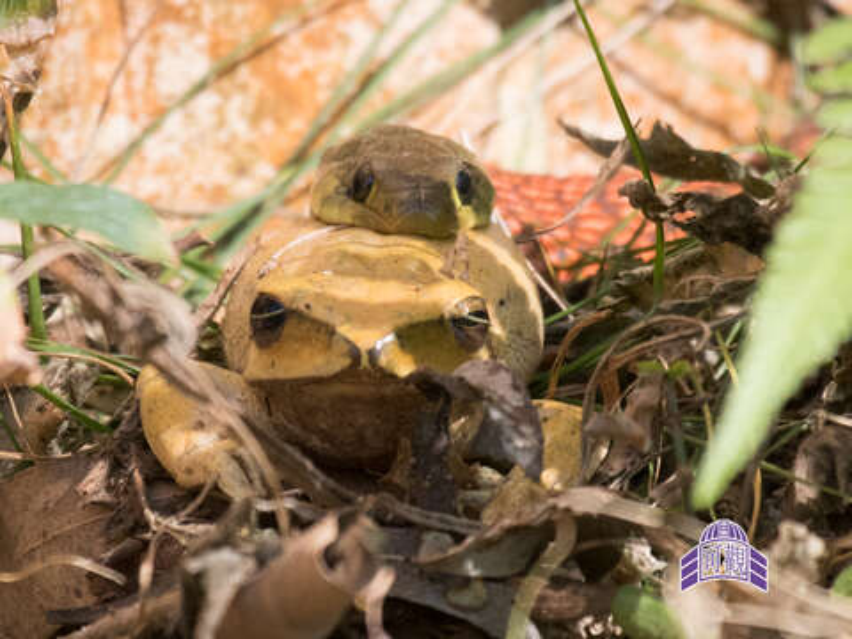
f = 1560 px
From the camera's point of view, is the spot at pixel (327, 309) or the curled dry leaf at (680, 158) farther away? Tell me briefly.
The curled dry leaf at (680, 158) sits farther back.
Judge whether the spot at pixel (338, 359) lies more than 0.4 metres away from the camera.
no
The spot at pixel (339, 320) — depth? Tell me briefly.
I'd say 0.256 metres.
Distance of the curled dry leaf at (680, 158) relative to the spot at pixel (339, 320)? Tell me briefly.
Best guess: 0.093 metres.
